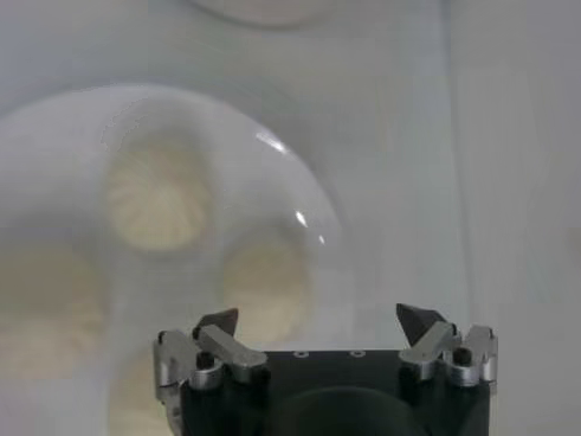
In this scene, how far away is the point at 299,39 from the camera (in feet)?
1.227

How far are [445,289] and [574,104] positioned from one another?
230 mm

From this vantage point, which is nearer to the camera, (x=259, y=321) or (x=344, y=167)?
(x=259, y=321)

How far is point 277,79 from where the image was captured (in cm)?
35.8

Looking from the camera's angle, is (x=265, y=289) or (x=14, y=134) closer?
(x=14, y=134)

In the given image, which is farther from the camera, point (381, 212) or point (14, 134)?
point (381, 212)

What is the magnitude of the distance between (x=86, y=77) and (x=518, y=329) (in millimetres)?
489

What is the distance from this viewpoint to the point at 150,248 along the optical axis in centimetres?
29.3

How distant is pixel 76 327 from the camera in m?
0.266

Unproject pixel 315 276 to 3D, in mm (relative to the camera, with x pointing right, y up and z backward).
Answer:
(22, -52, -348)

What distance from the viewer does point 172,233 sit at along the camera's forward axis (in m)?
0.301

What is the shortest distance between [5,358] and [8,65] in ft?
0.618

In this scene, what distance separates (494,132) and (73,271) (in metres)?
0.454

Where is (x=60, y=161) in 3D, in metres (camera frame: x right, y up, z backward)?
(-0.152, 0.037, -0.264)

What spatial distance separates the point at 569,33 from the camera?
1.263 feet

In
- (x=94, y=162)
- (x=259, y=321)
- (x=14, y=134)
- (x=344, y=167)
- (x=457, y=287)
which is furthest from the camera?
(x=457, y=287)

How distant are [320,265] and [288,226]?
0.046 m

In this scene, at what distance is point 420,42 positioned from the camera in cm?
45.1

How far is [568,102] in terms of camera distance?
0.386m

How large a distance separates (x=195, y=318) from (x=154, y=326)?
0.100 feet

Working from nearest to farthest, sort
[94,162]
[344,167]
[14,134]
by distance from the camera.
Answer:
[14,134], [94,162], [344,167]

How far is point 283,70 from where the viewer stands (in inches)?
14.28

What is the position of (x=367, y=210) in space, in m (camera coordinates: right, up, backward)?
(0.078, 0.008, -0.395)
